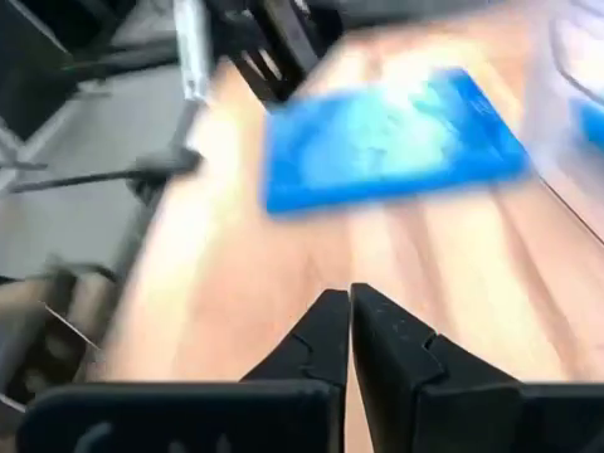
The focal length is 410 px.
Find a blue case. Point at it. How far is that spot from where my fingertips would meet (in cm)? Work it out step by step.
Where the fingertips would meet: at (349, 298), depth: about 10.9 cm
Blue case: at (378, 142), depth: about 30.4 cm
Forward = object depth - fingertip depth = 30.4 - 10.9 = 19.5 cm
Right of the fingertips: about 4.0 cm
Down from the fingertips: about -8.2 cm
Straight-line distance = sqrt(forward^2 + right^2 + down^2) = sqrt(19.5^2 + 4.0^2 + (-8.2)^2) = 21.5 cm
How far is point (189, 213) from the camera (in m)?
0.306
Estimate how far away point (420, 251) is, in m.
0.237
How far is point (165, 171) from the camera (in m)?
0.343
